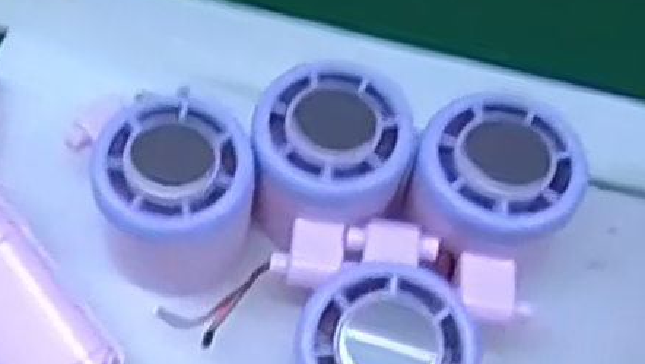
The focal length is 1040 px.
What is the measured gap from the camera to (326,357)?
1.061 feet

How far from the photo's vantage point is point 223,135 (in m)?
0.357

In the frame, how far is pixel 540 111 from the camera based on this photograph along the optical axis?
37.2cm

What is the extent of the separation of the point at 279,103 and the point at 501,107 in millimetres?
77

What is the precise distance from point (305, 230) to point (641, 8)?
0.601m

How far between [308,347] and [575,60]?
640 mm

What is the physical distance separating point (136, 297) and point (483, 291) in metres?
0.123

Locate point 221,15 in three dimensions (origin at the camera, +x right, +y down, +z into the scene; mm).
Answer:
(-50, -81, 504)

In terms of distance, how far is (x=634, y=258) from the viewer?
1.343 ft

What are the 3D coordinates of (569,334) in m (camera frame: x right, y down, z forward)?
(0.089, 0.055, 0.393)

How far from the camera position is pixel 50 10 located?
1.492ft

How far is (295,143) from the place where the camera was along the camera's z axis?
0.359 meters

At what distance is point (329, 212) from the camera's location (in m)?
0.368

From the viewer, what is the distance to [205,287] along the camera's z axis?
384 mm

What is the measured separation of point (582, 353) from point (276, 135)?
13.6cm

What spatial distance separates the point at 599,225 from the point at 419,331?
0.123 m

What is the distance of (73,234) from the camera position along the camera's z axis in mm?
382

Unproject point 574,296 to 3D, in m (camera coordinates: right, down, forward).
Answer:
(0.092, 0.042, 0.402)
